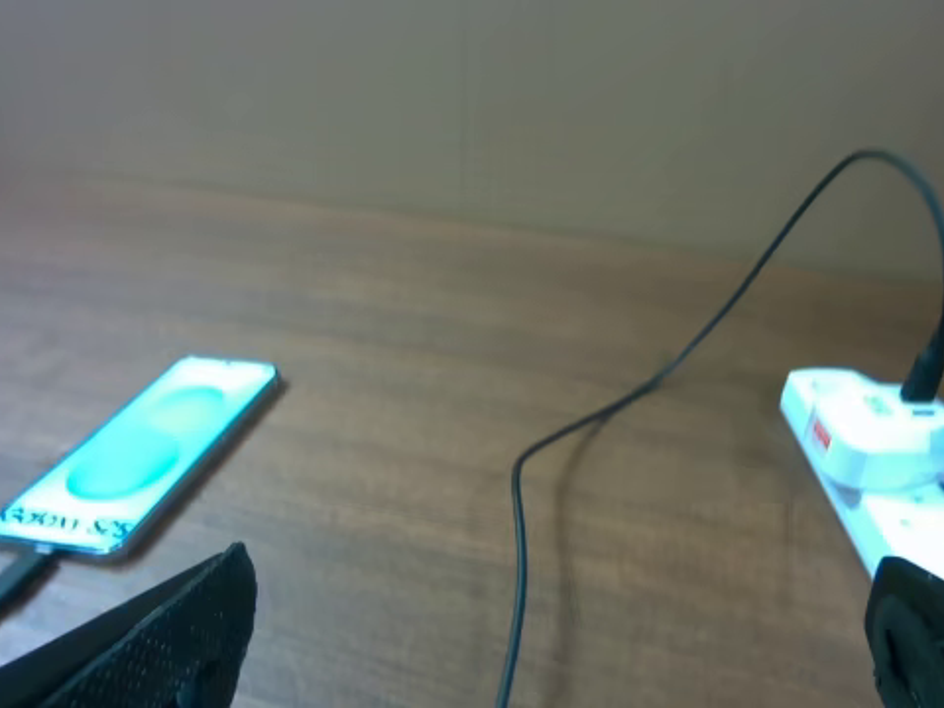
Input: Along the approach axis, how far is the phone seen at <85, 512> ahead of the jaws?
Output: Approximately 0.16 metres.
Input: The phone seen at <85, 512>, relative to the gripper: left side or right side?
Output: I'm going with left.
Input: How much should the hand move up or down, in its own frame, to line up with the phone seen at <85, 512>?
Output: Move the gripper 0.12 metres down.
